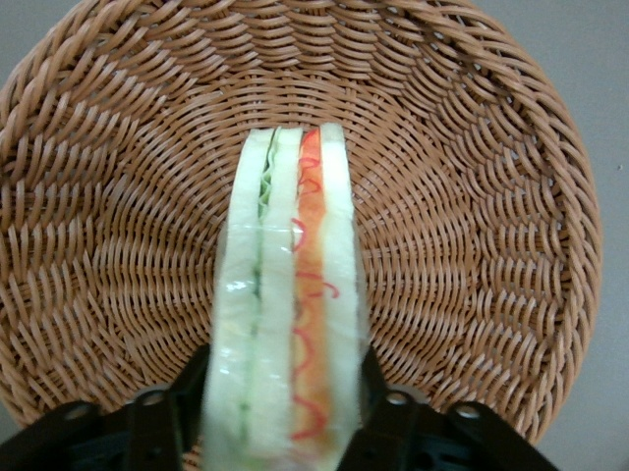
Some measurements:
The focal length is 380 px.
Q: What is the true 3D distance from the basket weave seen at (117, 207) to the sandwich seen at (286, 286)?
A: approximately 12.6 centimetres
Q: Tell me the distance from the viewpoint to the basket weave seen at (117, 207).
A: approximately 21.0 centimetres
Q: From the camera's point of view, is the sandwich seen at (286, 286) or the point at (251, 165) farther away?
A: the point at (251, 165)
Q: Between the point at (469, 40) and the point at (514, 22), which is at greater depth?
A: the point at (514, 22)
Q: The point at (112, 64) or the point at (277, 434), which one's closer?
A: the point at (277, 434)
Q: how far away is the point at (182, 258) from the camera in this shot
A: approximately 21.4 centimetres
Q: Could you estimate how far the point at (95, 317) is from the camera?
A: approximately 21.9 centimetres
Q: From the point at (182, 258), how far is the point at (95, 317)?
A: approximately 6.3 centimetres
